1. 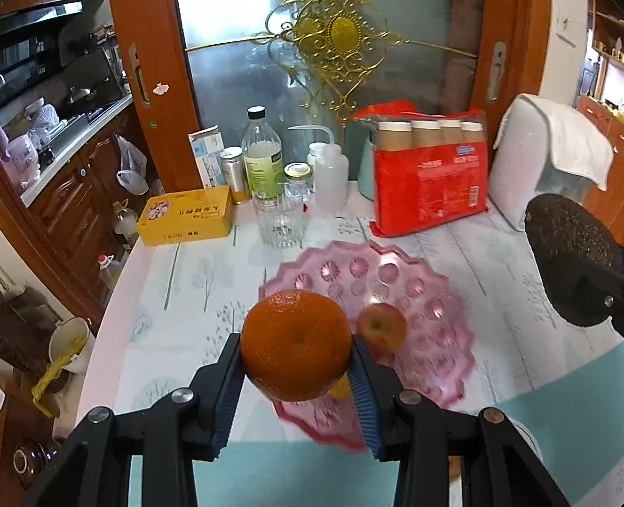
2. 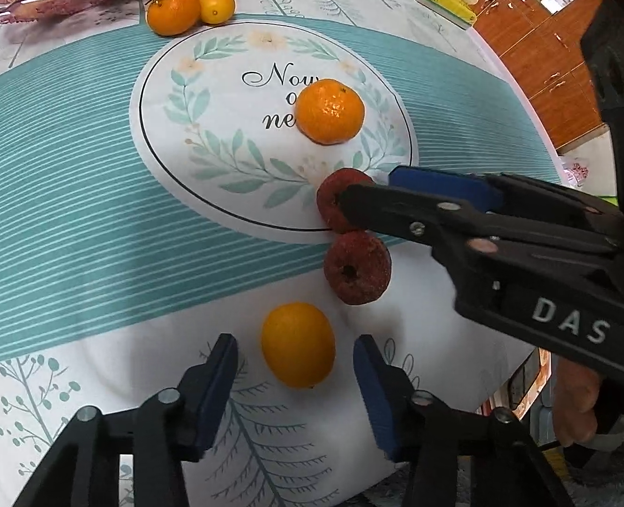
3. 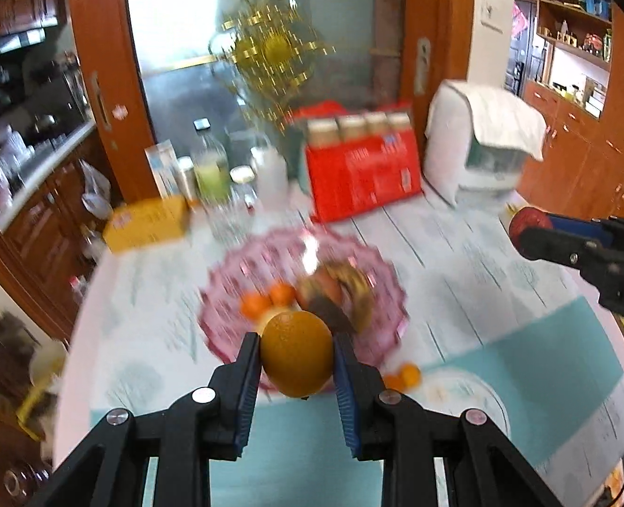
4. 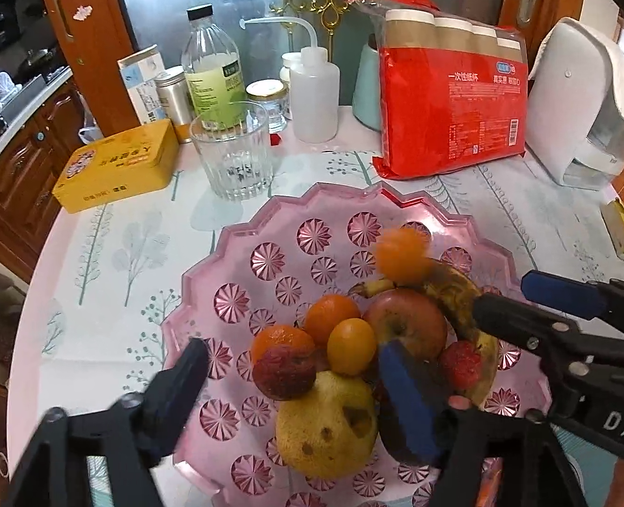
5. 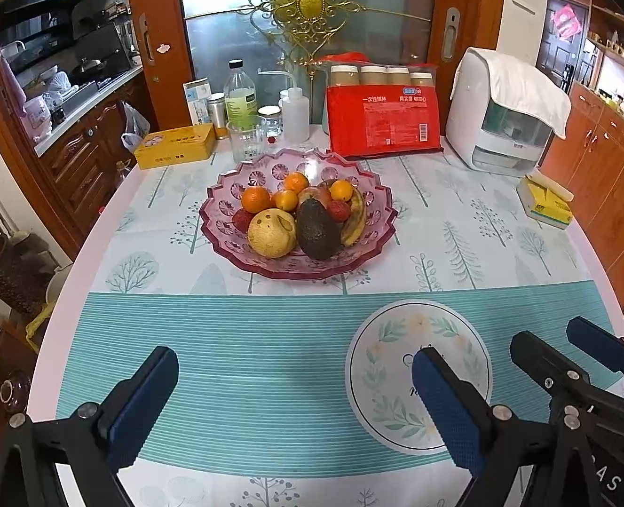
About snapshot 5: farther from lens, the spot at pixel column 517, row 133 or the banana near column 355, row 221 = spot at pixel column 517, row 133
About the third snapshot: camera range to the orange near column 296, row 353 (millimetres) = 104
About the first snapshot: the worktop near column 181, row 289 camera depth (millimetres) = 438
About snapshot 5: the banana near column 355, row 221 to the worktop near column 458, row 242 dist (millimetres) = 203
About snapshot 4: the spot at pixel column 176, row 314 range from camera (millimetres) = 172
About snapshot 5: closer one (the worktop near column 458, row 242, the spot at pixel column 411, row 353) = spot at pixel column 411, row 353
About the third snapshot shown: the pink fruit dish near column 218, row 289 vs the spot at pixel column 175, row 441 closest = spot at pixel column 175, row 441
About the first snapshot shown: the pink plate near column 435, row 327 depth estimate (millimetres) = 352
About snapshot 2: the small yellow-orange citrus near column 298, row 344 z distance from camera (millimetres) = 107
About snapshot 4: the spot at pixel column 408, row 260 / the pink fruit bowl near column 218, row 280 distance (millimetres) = 134
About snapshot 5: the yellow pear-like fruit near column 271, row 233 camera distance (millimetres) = 365
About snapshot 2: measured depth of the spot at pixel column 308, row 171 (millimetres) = 161
